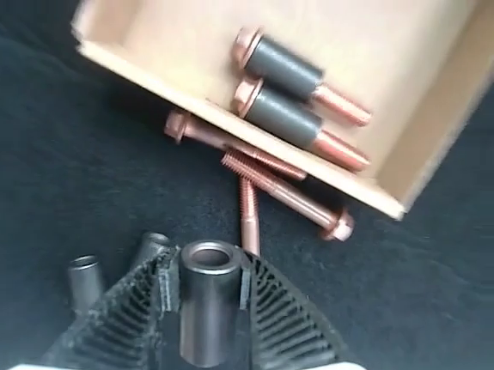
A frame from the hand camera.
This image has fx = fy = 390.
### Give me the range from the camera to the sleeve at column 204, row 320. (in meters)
It's about 0.123 meters away.

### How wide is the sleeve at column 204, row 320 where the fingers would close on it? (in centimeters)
My estimate is 1.9 centimeters.

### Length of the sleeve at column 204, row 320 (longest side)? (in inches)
Best guess, 1.6 inches.

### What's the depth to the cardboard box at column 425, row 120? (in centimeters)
18.9 centimeters.

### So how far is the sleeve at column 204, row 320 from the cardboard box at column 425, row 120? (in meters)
Best guess: 0.145 meters.

